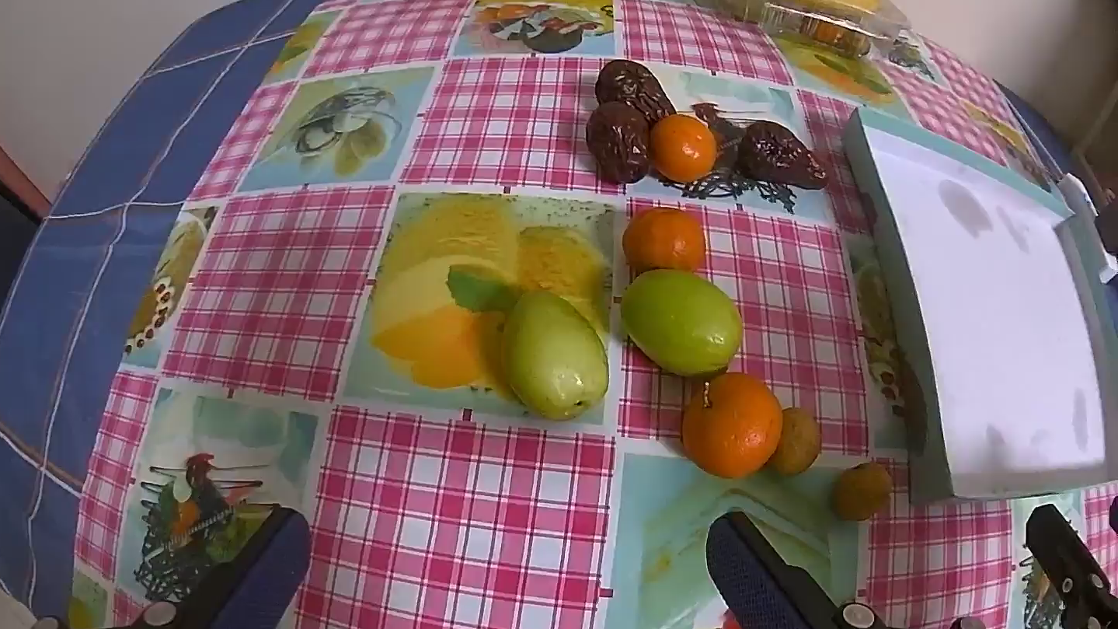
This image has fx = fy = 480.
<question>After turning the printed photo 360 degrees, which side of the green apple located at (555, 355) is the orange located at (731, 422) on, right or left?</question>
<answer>right</answer>
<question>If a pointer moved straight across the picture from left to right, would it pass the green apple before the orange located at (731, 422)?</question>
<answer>yes</answer>
